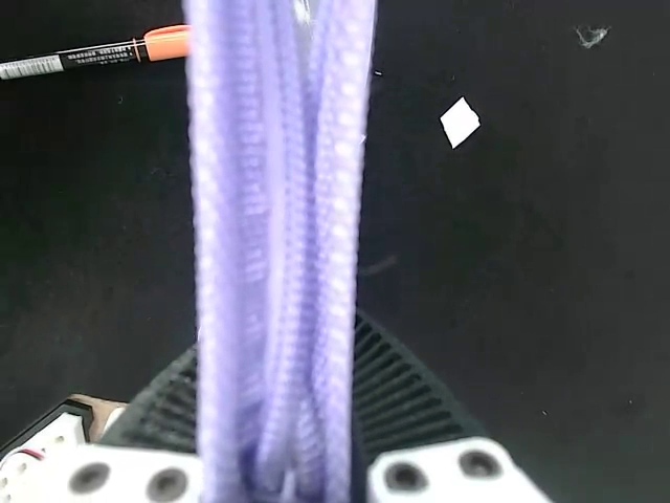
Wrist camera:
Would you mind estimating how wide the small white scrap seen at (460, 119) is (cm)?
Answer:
2cm
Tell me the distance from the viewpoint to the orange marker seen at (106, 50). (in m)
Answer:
0.25m
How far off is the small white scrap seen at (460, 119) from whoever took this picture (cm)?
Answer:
30cm
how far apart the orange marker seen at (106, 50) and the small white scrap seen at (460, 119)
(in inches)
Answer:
8in
